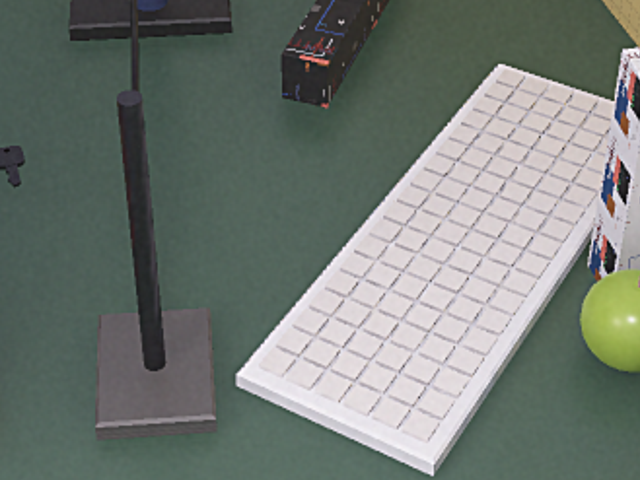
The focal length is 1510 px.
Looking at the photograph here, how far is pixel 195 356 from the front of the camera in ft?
2.946

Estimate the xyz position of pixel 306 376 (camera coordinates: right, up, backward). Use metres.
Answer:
(-0.008, -0.079, -0.884)

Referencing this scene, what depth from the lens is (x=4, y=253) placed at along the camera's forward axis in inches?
38.71

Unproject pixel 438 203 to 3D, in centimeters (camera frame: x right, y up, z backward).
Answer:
(7.8, 2.4, -99.6)

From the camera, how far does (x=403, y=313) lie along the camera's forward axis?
3.023ft

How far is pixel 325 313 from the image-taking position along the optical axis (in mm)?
923

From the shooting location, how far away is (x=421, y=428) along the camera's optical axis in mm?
856

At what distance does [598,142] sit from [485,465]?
285 millimetres

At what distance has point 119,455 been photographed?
0.863 m

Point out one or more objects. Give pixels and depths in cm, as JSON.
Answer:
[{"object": "keyboard", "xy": [444, 273], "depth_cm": 94.8}]

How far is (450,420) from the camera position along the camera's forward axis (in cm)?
86.4

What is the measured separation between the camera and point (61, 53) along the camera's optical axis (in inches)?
45.09
